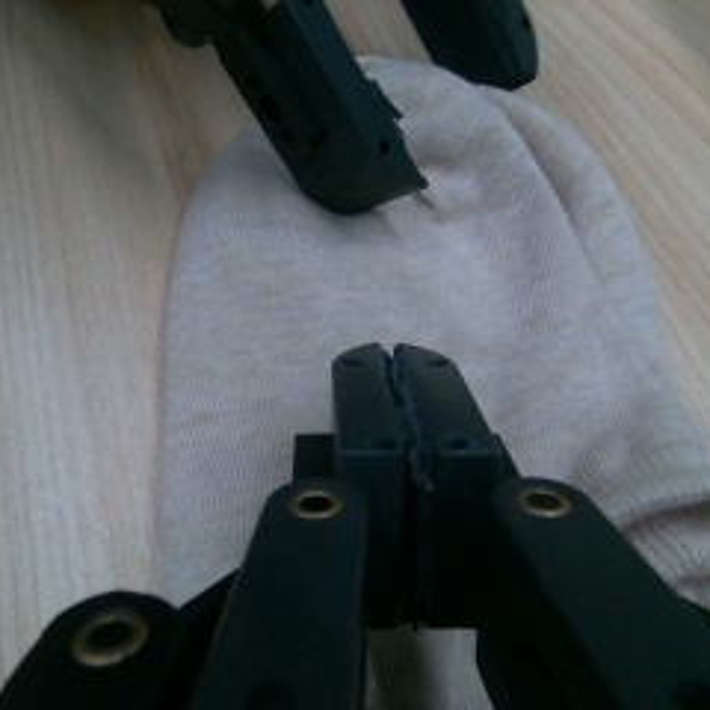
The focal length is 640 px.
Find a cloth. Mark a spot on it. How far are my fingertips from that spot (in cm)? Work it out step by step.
Where the fingertips would meet: pixel (383, 404), depth: about 11.2 cm
Cloth: pixel (492, 273), depth: about 11.8 cm
Ahead = object depth - fingertip depth = 11.8 - 11.2 = 0.6 cm
Right of the fingertips: about 2.0 cm
Down from the fingertips: about -2.4 cm
Straight-line distance = sqrt(ahead^2 + right^2 + down^2) = sqrt(0.6^2 + 2.0^2 + (-2.4)^2) = 3.2 cm
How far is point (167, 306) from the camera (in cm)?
12.8
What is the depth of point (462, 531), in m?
0.070
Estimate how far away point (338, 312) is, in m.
0.111
